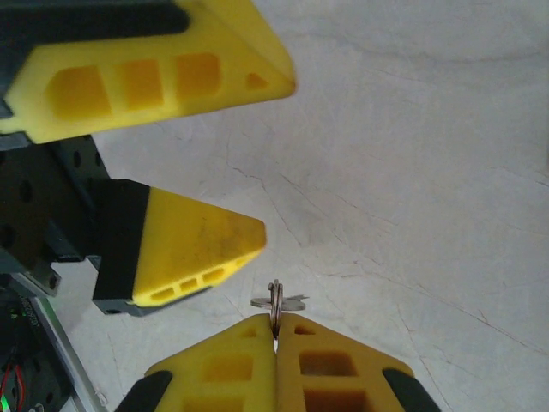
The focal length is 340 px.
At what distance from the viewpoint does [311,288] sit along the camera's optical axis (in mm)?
224

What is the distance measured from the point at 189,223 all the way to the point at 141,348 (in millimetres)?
178

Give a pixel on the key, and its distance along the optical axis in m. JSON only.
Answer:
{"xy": [276, 303], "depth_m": 0.091}

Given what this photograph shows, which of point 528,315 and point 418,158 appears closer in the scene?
point 528,315

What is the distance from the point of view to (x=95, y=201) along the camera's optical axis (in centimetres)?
14.8

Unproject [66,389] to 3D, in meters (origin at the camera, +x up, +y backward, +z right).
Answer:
(-0.165, -0.303, -0.185)

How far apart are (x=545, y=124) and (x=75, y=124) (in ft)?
0.73

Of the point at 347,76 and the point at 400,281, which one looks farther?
the point at 347,76

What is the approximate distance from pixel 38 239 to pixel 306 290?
0.16 metres

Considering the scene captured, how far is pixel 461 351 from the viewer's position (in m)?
0.18

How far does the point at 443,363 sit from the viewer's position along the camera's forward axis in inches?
7.27

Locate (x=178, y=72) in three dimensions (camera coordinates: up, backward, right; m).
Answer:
(0.026, -0.066, -0.018)

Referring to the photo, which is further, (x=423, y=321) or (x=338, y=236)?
(x=338, y=236)

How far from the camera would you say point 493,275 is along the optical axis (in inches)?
7.14

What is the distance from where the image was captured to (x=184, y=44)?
0.204 feet

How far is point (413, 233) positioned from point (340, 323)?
7.2cm

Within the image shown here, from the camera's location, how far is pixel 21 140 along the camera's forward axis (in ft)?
0.20

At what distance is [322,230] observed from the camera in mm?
228
